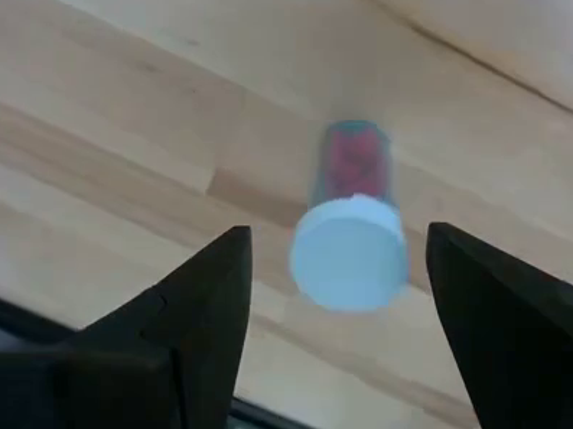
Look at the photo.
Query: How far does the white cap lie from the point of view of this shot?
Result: around 0.098m
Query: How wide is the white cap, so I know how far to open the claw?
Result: around 0.024m
